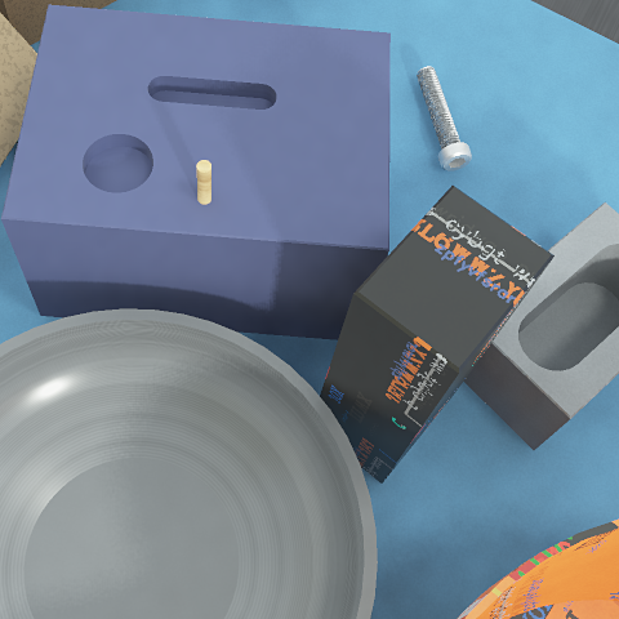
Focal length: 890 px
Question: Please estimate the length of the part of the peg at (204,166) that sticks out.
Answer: 1.7 centimetres

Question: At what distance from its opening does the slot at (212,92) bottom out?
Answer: 0.7 centimetres

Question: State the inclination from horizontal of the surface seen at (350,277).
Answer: 90 deg

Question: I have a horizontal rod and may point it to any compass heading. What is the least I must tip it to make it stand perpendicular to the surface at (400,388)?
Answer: 0 deg

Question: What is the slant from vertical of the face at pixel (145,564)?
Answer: 90 deg

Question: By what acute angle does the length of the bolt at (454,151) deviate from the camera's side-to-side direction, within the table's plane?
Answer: 77 deg

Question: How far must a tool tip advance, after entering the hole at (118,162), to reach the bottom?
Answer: 0.7 centimetres

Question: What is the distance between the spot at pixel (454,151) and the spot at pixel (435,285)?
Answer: 14.5 centimetres

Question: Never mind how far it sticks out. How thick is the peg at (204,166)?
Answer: 0.4 centimetres

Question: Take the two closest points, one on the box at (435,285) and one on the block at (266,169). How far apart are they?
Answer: 0.8 centimetres

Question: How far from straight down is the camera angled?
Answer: 26 deg

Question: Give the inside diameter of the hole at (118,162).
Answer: 2.1 centimetres

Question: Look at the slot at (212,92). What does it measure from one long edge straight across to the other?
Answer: 1.0 centimetres

